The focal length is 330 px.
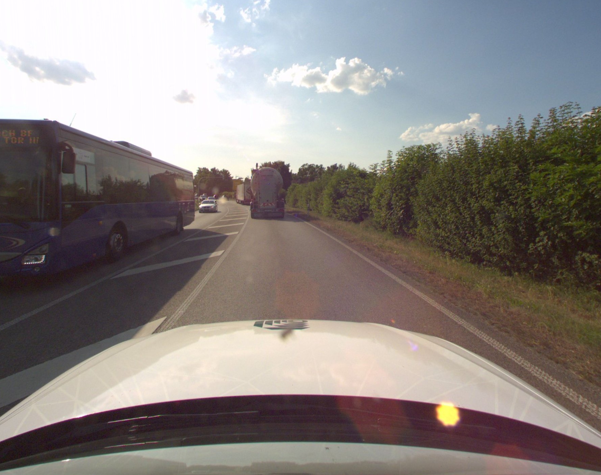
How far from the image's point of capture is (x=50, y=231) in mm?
6038

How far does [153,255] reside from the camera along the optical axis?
28.8 ft

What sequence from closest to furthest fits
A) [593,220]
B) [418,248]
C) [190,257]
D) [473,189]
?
[593,220], [473,189], [190,257], [418,248]

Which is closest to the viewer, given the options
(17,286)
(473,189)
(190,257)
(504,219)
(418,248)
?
(17,286)

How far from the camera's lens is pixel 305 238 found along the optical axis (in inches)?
484

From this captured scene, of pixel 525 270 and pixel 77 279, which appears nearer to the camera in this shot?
pixel 77 279

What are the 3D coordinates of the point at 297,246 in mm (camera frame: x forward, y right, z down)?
(10406, -160, 233)

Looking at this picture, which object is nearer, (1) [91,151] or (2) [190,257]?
(1) [91,151]

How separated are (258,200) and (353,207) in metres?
7.53

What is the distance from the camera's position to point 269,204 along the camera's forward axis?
23.8 metres

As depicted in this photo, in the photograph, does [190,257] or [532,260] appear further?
[190,257]

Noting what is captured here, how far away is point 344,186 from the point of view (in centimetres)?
2098

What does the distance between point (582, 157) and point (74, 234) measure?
9056mm

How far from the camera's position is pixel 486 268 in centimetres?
759

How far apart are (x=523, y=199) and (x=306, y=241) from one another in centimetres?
642

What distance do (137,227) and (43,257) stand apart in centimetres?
321

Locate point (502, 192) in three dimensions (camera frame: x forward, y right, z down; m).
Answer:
(7.30, 4.26, -0.99)

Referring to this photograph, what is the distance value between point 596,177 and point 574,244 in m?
1.47

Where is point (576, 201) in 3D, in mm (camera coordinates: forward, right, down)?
(5380, 4210, -577)

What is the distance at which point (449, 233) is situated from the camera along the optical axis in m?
8.84

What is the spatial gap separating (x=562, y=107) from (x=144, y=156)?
10.2 metres

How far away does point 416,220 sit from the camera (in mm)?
12026

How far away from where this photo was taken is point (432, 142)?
12.7m
